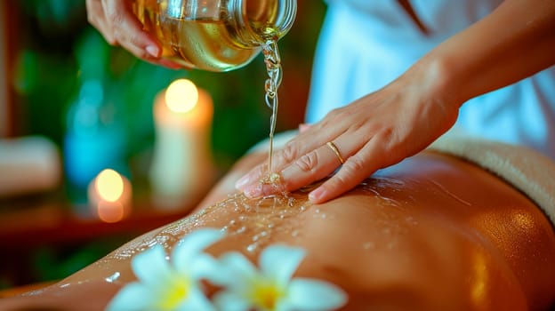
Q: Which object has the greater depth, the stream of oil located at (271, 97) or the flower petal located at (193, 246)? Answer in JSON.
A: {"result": "stream of oil"}
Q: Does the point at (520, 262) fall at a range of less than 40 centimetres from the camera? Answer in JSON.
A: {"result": false}
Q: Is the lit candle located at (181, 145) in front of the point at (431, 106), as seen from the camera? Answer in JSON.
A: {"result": false}
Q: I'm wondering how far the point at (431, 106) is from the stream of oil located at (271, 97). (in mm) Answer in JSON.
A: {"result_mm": 129}
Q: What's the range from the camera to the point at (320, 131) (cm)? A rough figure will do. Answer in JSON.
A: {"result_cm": 83}
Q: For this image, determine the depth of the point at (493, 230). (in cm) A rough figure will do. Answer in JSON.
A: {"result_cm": 77}
